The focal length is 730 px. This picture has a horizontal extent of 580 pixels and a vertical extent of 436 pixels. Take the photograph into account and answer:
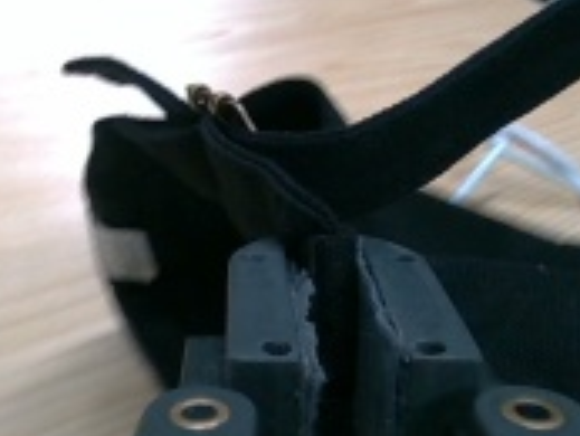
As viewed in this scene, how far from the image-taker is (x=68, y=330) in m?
0.254

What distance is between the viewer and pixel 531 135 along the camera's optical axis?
1.440 ft

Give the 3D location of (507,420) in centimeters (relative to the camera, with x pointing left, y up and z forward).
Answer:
(-2.0, -1.9, 6.7)

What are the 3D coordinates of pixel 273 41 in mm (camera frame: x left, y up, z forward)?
(11, 109, 459)

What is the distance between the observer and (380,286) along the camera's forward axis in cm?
9.3

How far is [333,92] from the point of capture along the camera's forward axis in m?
0.430

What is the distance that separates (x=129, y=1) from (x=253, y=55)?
87mm

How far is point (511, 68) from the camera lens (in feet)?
0.400

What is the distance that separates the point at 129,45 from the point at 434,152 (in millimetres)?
310

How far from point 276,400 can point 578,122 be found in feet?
1.478

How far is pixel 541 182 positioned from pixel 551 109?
0.304 feet

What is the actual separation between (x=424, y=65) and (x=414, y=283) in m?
0.410

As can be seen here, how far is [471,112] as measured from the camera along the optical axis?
128 millimetres

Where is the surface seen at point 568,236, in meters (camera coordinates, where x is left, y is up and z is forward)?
(-0.140, -0.010, 0.377)

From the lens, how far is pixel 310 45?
466mm

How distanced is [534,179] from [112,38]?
24.9 centimetres

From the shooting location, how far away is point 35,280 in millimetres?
267

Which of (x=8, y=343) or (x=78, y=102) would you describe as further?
(x=78, y=102)

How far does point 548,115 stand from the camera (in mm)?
477
